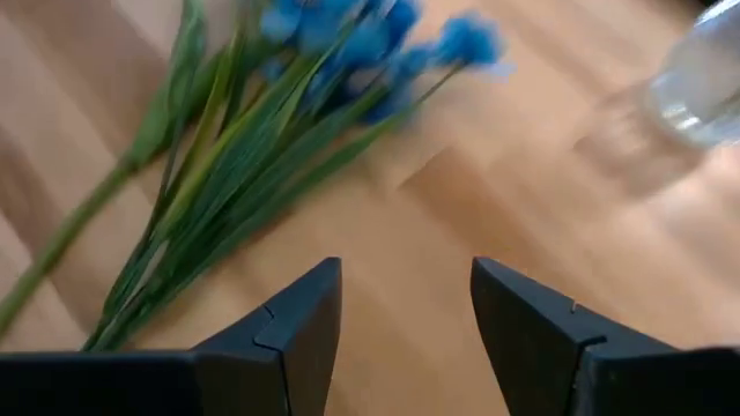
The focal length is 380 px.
Q1. Distance from camera: which is greater, pixel [495, 184] or pixel [130, 346]?
A1. pixel [495, 184]

Q2. If I'm looking through this camera, how far away is pixel [360, 294]? Answer in centimeters. Number only.
A2. 15.5

Q3. How far does pixel [279, 191] lie from the point of view of this shot? Answer in centimeters. Number only.
A3. 15.4

Q4. Is the separation between pixel [45, 198] and the camera under 8 centimetres? Yes or no?
A4. No.

Q5. In the actual world, pixel [45, 198] is how far from pixel [495, 184]? Answer in centimeters. Number only.
A5. 19.4

